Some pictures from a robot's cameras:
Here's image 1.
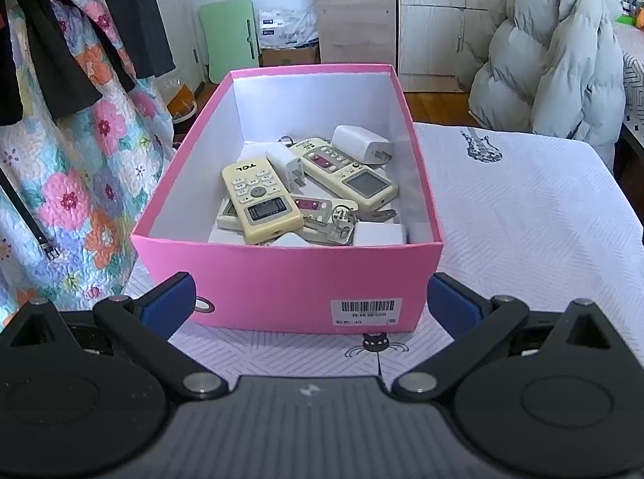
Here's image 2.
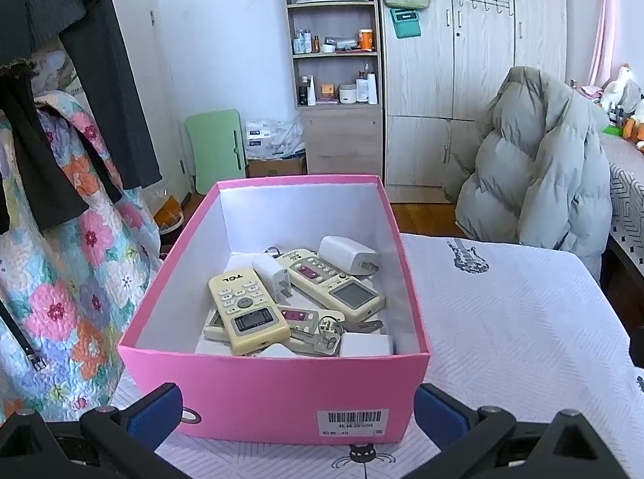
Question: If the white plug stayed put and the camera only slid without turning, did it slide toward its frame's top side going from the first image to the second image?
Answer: yes

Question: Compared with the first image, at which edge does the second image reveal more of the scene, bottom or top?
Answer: top

